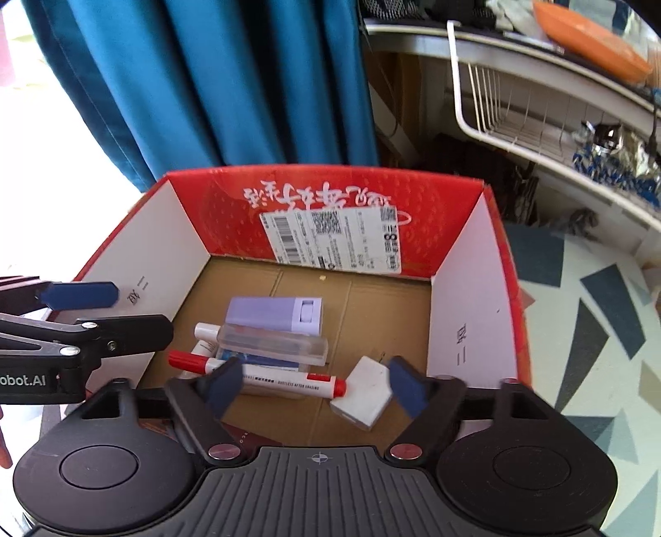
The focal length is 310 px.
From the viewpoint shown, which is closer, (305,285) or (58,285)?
(58,285)

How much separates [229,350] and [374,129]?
285 millimetres

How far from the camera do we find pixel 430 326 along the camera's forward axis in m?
0.265

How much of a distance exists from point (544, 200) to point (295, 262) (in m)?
0.728

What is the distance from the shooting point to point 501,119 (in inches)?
24.57

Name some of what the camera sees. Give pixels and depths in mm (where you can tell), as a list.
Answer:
- red cardboard box [467, 314]: 191 mm
- white charger plug [365, 392]: 212 mm
- red-capped white marker [264, 374]: 224 mm
- clear plastic case [272, 345]
- triangle-patterned cloth [599, 310]
- lilac box [277, 314]: 268 mm

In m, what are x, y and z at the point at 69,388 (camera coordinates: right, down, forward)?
(-0.081, 0.032, 0.073)

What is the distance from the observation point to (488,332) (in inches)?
6.07

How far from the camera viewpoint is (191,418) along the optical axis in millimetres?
67

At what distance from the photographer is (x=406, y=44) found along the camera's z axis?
245mm

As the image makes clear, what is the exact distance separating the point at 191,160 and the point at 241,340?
33.6cm

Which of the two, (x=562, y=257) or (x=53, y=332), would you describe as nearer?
(x=53, y=332)

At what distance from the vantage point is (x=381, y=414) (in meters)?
0.221

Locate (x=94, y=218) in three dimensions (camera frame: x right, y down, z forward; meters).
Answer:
(-0.466, -0.148, 0.512)

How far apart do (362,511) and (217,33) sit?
38.1 cm

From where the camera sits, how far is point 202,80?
297 millimetres

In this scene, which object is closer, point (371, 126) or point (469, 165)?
point (371, 126)

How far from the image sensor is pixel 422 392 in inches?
3.55
